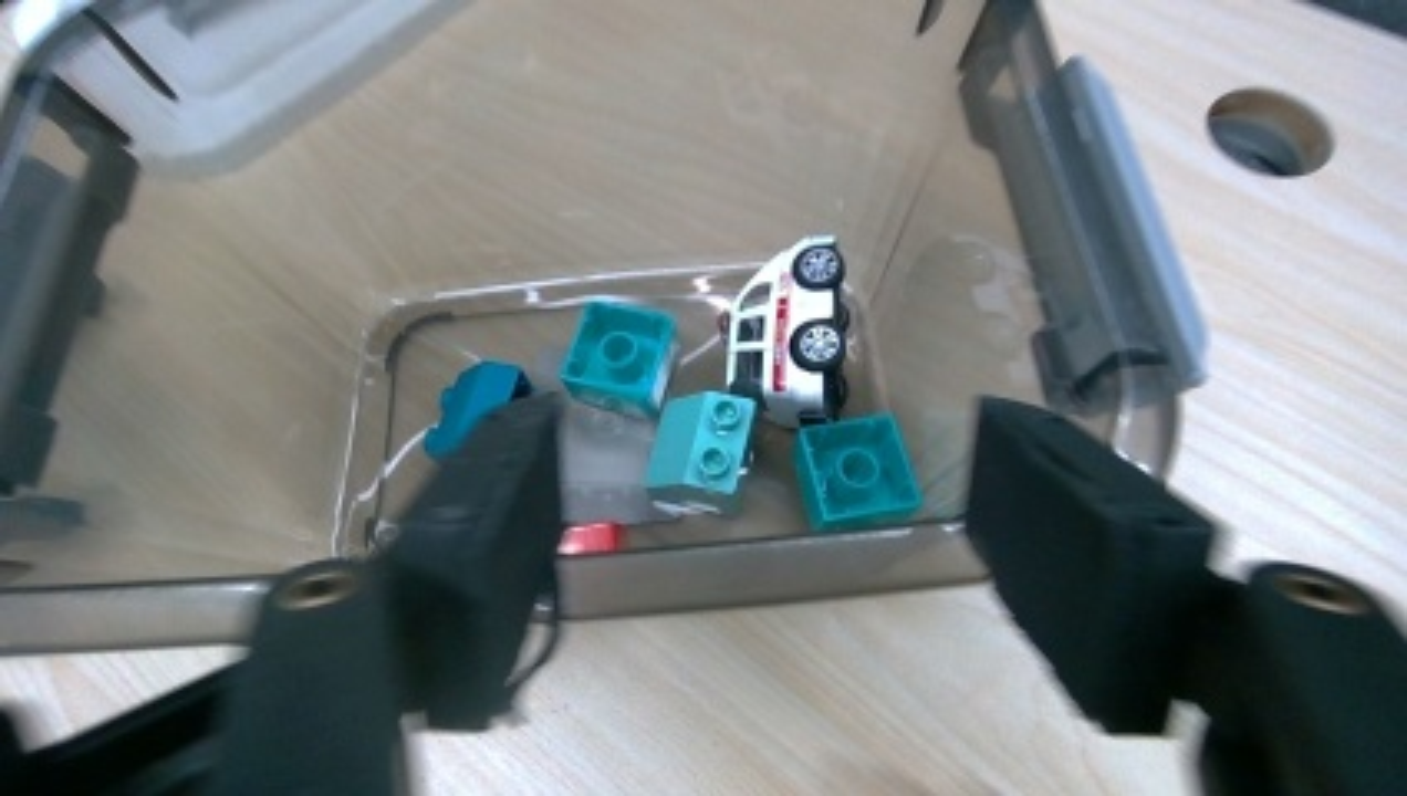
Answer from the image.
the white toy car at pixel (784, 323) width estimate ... 3.8 cm
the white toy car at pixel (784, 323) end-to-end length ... 5.7 cm
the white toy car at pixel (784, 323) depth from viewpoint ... 22.8 cm
